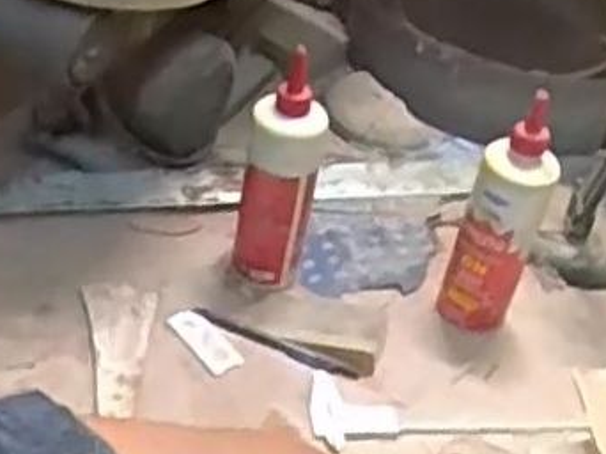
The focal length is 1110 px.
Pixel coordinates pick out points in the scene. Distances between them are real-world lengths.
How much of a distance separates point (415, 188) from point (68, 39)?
1.430ft

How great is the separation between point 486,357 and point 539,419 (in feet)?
0.262

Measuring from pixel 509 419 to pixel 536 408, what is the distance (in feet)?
0.091

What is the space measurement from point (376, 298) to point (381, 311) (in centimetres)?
2.4

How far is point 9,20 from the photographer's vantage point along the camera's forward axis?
91.2 centimetres

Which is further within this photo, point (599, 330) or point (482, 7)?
point (482, 7)

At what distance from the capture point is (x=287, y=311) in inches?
40.11

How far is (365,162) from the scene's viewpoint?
1.206 meters

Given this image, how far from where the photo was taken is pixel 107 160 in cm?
109.9

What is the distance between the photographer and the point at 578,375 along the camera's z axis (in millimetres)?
1028

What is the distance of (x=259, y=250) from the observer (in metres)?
1.030

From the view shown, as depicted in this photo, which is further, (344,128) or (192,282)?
(344,128)

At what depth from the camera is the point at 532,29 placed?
4.583ft

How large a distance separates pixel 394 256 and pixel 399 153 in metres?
0.177

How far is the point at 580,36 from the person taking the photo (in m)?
1.360

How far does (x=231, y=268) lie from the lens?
104.7cm

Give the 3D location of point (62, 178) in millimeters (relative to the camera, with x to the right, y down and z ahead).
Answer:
(-231, -47, 1058)

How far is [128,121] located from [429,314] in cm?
37.0

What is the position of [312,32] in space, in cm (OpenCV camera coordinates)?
(1.2, -23.1, 131.5)

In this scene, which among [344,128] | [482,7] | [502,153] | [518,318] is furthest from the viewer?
[482,7]

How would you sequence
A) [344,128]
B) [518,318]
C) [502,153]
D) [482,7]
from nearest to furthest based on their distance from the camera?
[502,153] → [518,318] → [344,128] → [482,7]

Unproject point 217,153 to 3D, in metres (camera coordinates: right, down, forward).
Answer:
(-0.090, -0.077, 1.155)
